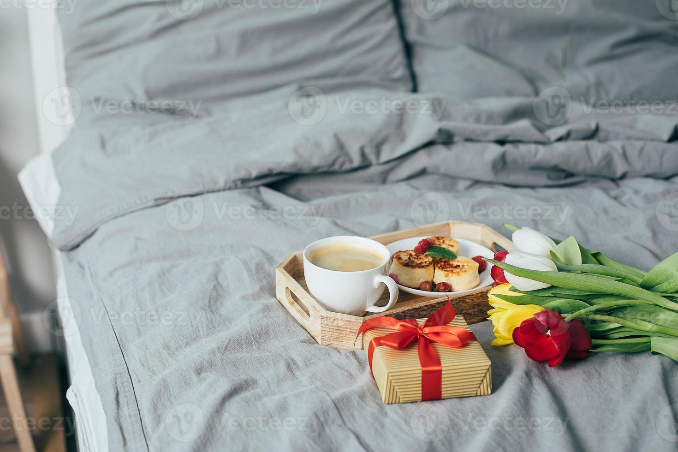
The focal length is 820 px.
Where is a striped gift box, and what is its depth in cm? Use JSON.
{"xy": [409, 375], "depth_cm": 88.2}
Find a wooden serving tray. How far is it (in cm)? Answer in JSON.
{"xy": [405, 304], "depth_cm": 106.8}
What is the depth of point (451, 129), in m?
1.491
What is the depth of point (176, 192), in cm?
135.7
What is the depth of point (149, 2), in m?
1.620
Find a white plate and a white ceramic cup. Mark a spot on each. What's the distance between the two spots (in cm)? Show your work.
White plate: pixel (463, 251), depth ≈ 122.2 cm
White ceramic cup: pixel (350, 282), depth ≈ 100.1 cm
Difference in the image plane ≈ 17.4 cm
Depth difference = 122.2 - 100.1 = 22.1 cm
Straight-line distance = √(difference in the image plane² + depth difference²) = √(17.4² + 22.1²) = 28.1 cm
